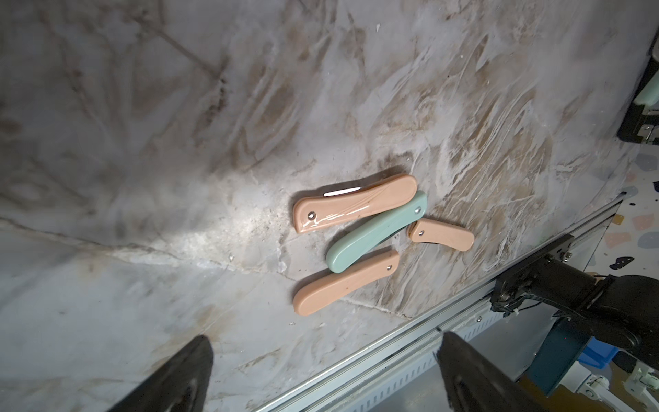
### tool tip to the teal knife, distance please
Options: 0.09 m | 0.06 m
0.09 m

